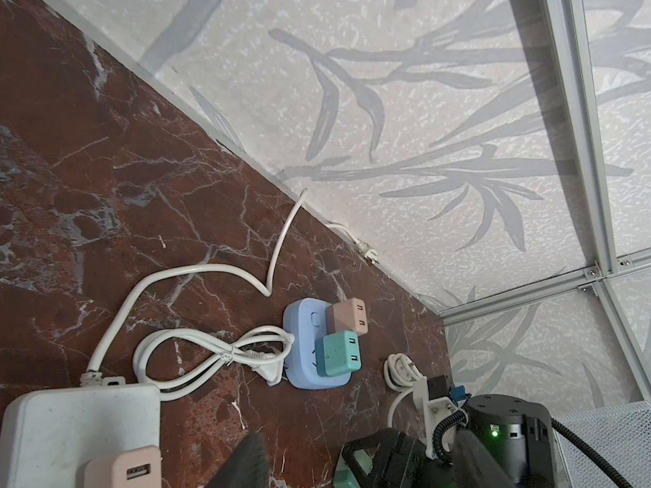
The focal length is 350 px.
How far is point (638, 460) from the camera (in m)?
0.588
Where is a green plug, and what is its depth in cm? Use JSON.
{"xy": [339, 358], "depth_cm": 39.2}
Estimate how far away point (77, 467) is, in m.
0.206
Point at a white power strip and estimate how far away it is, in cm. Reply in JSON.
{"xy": [63, 427], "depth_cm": 20.6}
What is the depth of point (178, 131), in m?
0.390
